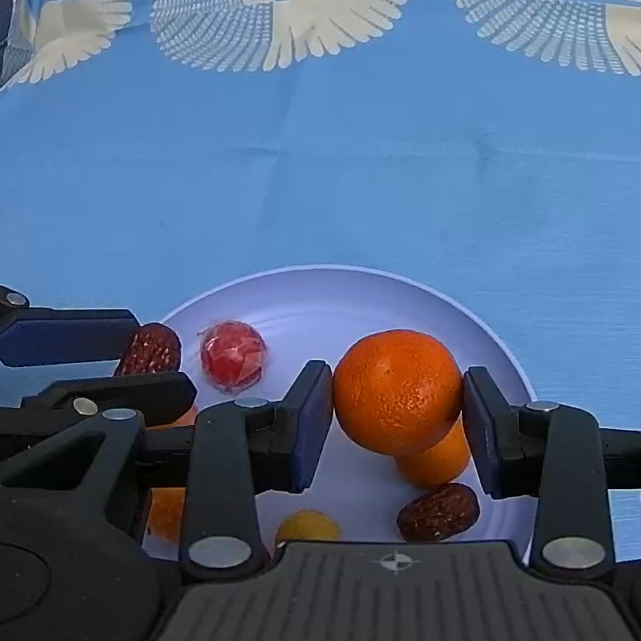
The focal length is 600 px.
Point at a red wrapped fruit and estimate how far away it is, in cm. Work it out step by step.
Position in the image: (234, 353)
Endpoints: (198, 356), (267, 356)
Span in the image = 267 - 198 = 69 px
Physical span: about 3.2 cm
Distance = focal length * physical span / span in the image = 600 * 3.2 / 69 = 27.8 cm
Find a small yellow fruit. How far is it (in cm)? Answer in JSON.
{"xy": [308, 524], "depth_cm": 21.0}
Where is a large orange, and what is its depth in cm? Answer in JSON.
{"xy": [397, 392], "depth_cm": 13.4}
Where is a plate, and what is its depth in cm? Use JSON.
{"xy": [324, 291], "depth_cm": 30.0}
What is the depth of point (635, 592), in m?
0.05
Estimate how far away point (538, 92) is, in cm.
44.2
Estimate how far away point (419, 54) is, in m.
0.48
